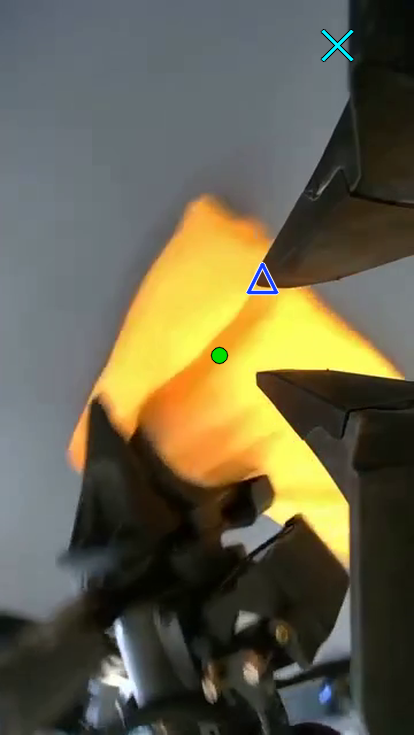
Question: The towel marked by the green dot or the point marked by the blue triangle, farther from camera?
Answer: towel marked by the green dot

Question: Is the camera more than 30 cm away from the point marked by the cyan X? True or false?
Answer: False

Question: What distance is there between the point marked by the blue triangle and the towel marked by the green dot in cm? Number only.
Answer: 9.1

